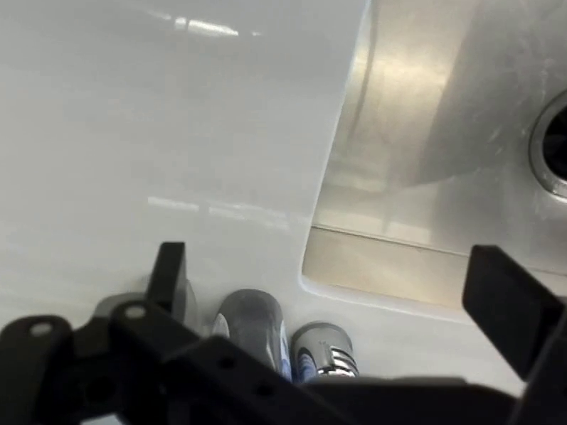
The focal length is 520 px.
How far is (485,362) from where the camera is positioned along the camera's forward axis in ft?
1.338

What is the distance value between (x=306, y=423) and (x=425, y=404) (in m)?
0.028

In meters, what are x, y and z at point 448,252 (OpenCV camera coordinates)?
(0.170, 0.042, 0.569)

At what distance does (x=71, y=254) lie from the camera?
14.25 inches

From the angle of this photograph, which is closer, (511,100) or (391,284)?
(511,100)

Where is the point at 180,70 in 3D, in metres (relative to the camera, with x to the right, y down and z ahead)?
(-0.067, -0.092, 0.330)

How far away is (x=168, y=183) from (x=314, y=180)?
100 millimetres

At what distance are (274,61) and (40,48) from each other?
151mm

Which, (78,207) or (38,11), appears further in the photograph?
(78,207)

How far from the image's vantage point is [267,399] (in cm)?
8.3

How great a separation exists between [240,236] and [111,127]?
11.6cm

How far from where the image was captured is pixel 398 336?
39.7cm

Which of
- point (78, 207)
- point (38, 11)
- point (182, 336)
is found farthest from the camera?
point (78, 207)

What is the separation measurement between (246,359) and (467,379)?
368mm

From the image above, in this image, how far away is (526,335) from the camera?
136 millimetres

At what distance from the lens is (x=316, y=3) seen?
0.326 meters

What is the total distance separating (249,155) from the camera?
350 mm

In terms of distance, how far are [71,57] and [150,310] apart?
0.868 ft

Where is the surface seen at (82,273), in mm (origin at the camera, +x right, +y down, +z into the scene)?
(-146, 44, 366)

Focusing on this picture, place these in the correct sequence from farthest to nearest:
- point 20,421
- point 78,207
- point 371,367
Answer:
1. point 371,367
2. point 78,207
3. point 20,421

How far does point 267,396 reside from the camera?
84 mm

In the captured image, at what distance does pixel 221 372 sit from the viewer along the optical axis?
88 millimetres

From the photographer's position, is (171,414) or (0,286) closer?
(171,414)
